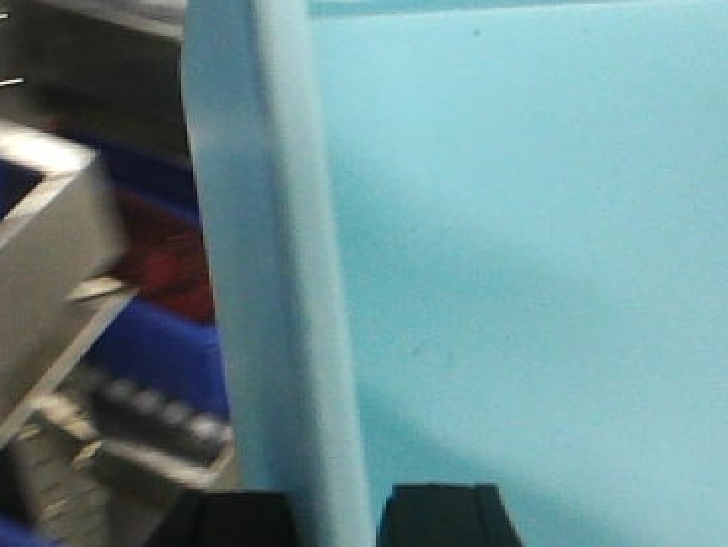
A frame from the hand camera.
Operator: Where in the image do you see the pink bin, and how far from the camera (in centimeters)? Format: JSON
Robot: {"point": null, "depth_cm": null}
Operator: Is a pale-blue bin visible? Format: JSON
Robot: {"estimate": true}
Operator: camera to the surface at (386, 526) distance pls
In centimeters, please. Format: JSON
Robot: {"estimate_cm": 9.9}
